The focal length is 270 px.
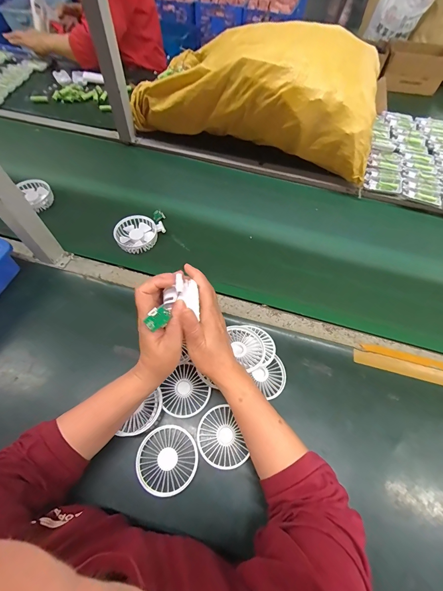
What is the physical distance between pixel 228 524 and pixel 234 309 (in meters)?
0.324

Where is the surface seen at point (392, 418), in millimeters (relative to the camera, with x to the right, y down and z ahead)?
(280, 201, 447)

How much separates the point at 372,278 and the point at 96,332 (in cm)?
61.2

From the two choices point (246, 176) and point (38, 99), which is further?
point (38, 99)

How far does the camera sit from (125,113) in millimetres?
712

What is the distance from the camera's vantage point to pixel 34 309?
0.535m

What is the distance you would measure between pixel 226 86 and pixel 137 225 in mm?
396

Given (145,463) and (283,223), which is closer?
(145,463)

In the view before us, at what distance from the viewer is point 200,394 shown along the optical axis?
17.79 inches

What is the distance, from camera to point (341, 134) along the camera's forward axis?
0.646 metres

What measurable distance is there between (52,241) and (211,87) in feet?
1.682

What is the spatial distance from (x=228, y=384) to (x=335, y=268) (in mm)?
461

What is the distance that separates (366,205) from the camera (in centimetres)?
66.6

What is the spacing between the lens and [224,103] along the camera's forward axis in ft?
2.205

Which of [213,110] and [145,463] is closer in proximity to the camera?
[145,463]

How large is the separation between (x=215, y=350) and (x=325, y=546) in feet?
0.730

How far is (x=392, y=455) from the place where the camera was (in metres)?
0.422

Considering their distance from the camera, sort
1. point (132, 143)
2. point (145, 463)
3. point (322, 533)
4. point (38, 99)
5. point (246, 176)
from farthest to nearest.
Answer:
point (38, 99)
point (132, 143)
point (246, 176)
point (145, 463)
point (322, 533)

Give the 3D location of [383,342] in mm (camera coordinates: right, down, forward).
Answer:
(298, 86, 502)

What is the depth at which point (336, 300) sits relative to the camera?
0.672 meters

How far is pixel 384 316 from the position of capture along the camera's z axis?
0.632 m

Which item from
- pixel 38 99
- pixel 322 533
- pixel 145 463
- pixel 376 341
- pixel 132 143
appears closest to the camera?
pixel 322 533

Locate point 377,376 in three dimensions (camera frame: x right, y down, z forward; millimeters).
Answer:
(271, 140, 475)
